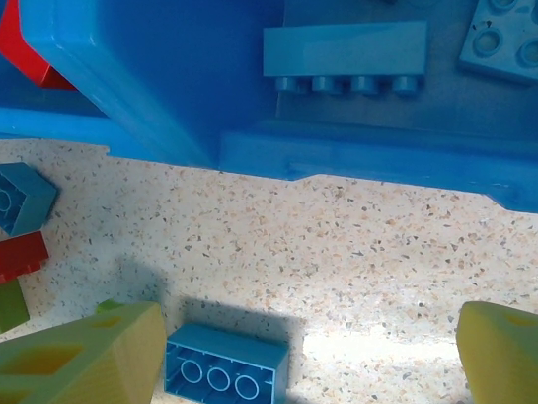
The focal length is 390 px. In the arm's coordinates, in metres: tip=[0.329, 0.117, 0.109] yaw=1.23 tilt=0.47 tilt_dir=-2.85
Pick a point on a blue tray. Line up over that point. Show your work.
Blue tray: pixel (402, 169)
Where the gripper would land: (369, 231)
Error right in the picture ~ 0.019 m
Error up in the picture ~ 0.033 m
Picture right, in the arm's axes = (cos(yaw), sin(yaw)) = (cos(1.23), sin(1.23)) = (0.334, 0.942)
Picture up, in the arm's axes = (-sin(yaw), cos(yaw)) = (-0.942, 0.334)
Move = error right * picture right + error up * picture up = 0.019 * (0.334, 0.942) + 0.033 * (-0.942, 0.334) = (-0.025, 0.029) m
Goal = tip + move = (0.329, 0.117) + (-0.025, 0.029) = (0.304, 0.146) m
Length of the move = sqrt((-0.025)**2 + 0.029**2) = 0.038 m
Lined up already (within 0.02 m)? 0.038 >= 0.02, so no
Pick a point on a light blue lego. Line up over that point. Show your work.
Light blue lego: pixel (227, 373)
Where the gripper would land: (369, 231)
Error right in the picture ~ -0.069 m
Error up in the picture ~ -0.073 m
Picture right, in the arm's axes = (cos(yaw), sin(yaw)) = (cos(1.23), sin(1.23)) = (0.334, 0.942)
Picture up, in the arm's axes = (-sin(yaw), cos(yaw)) = (-0.942, 0.334)
Move = error right * picture right + error up * picture up = -0.069 * (0.334, 0.942) + (-0.073) * (-0.942, 0.334) = (0.046, -0.089) m
Goal = tip + move = (0.329, 0.117) + (0.046, -0.089) = (0.375, 0.028) m
Length of the move = sqrt(0.046**2 + (-0.089)**2) = 0.100 m
Lined up already (within 0.02 m)? 0.100 >= 0.02, so no
